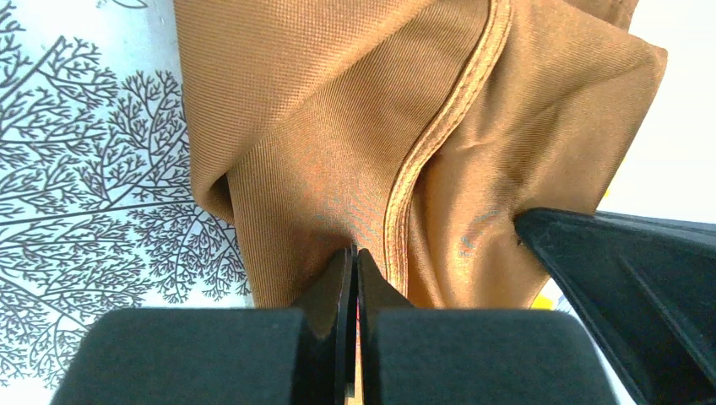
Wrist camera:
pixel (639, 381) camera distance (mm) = 126
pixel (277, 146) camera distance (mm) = 98
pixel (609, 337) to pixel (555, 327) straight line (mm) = 131
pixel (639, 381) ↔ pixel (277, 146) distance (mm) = 146
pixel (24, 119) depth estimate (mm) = 70
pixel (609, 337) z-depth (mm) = 133
